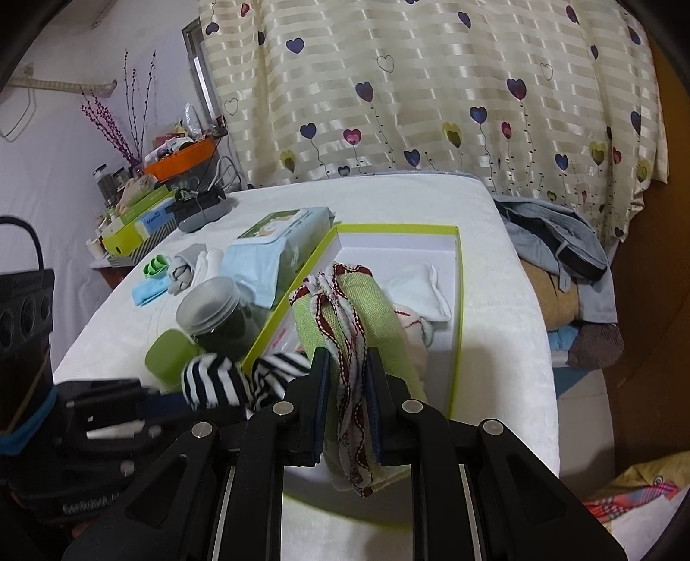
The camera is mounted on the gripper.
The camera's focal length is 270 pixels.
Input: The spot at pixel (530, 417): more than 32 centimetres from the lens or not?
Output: No.
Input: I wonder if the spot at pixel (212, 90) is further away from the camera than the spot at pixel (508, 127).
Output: Yes.
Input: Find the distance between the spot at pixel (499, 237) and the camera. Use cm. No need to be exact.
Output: 30 centimetres.
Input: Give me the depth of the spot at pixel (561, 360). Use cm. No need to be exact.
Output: 47 centimetres.
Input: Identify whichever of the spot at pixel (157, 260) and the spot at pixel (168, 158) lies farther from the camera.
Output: The spot at pixel (168, 158).
